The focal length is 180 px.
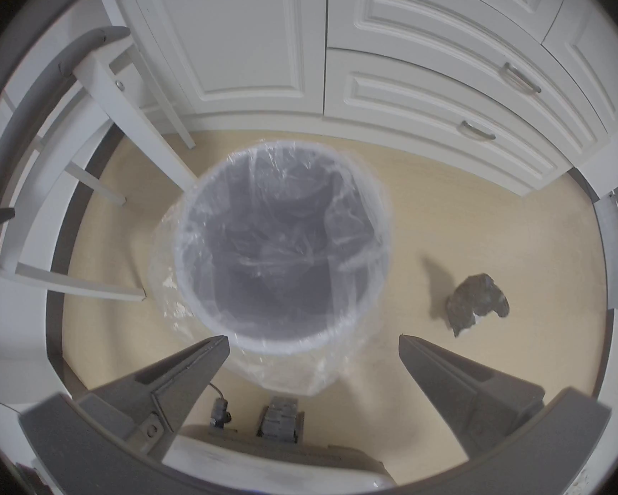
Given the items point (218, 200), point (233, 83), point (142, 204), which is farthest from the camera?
point (142, 204)

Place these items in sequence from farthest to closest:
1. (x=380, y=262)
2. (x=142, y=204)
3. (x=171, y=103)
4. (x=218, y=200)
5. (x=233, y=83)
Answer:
1. (x=142, y=204)
2. (x=171, y=103)
3. (x=233, y=83)
4. (x=218, y=200)
5. (x=380, y=262)

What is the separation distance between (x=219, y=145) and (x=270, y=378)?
672 mm

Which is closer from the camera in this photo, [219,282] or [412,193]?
[219,282]

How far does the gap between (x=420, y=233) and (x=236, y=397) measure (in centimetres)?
59.2

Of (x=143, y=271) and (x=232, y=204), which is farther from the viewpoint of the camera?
(x=143, y=271)

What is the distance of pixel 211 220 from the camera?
21.0 cm

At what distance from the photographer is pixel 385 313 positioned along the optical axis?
1.245 ft

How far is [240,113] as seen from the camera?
45.9 cm

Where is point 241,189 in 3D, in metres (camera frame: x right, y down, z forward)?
(-0.086, -0.075, 0.224)

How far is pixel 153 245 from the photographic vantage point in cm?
43.7

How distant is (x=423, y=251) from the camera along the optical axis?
1.353ft

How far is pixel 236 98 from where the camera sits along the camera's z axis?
1.309ft

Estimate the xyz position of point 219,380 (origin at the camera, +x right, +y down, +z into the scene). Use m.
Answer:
(-0.207, 0.308, 0.345)

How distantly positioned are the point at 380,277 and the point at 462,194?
0.529 metres

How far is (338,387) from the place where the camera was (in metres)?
0.340

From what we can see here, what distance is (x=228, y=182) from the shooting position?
211 mm

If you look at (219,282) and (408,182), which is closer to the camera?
(219,282)

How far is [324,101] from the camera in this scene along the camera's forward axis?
38.6 centimetres

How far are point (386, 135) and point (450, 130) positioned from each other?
176 mm

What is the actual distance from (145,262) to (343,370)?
592mm

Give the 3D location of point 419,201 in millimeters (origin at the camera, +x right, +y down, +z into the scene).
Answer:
(298, -124, 447)

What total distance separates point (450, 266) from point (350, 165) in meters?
0.403
